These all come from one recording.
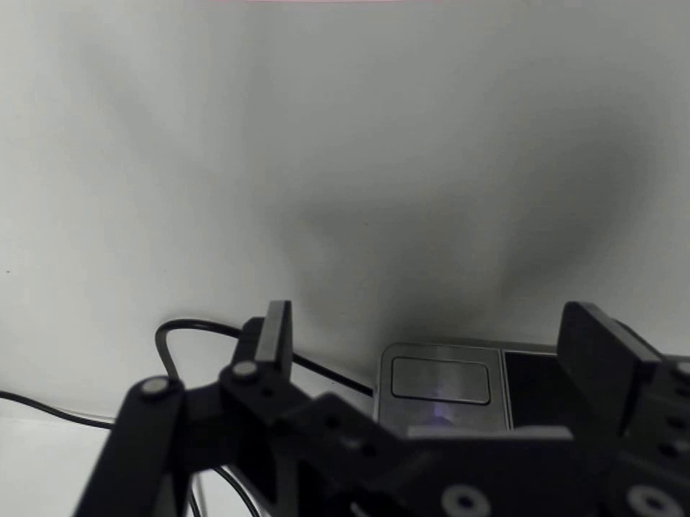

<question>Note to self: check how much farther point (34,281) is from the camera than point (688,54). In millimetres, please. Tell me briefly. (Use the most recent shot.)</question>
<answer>The range offset of point (34,281) beyond point (688,54) is 164 millimetres.</answer>
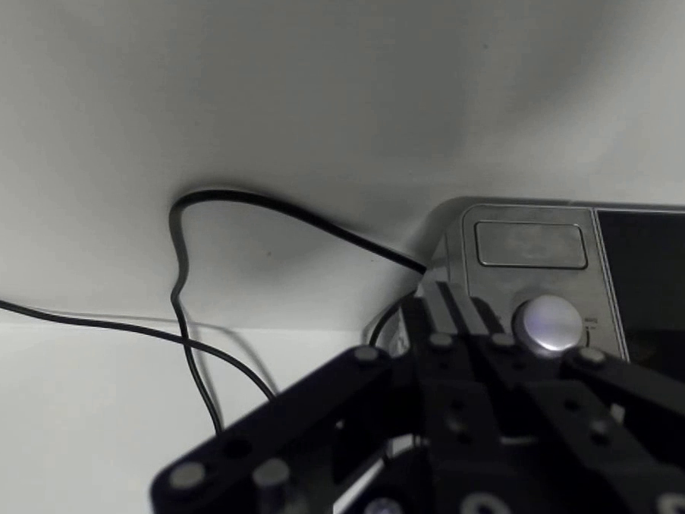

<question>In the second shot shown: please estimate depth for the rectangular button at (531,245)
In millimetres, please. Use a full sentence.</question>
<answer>The z-distance from the camera to the rectangular button at (531,245) is 285 millimetres.</answer>
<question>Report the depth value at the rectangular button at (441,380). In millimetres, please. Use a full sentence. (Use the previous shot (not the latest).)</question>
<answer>The distance from the camera to the rectangular button at (441,380) is 311 millimetres.</answer>
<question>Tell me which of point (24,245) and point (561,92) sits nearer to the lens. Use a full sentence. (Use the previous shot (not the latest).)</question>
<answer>Between point (24,245) and point (561,92), the one more in the foreground is point (561,92).</answer>
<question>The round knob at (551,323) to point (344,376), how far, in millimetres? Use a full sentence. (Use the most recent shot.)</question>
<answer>A straight line from the round knob at (551,323) to point (344,376) would be 173 millimetres long.</answer>
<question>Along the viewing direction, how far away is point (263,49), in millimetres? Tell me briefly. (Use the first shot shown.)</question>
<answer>Looking through the camera, point (263,49) is about 182 millimetres away.</answer>
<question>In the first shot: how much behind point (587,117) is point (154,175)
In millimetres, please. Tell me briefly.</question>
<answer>The extra depth of point (154,175) over point (587,117) is 47 millimetres.</answer>
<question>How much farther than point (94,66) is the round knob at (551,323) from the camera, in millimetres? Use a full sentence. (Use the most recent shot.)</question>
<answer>The distance from the camera to the round knob at (551,323) exceeds that to point (94,66) by 35 millimetres.</answer>
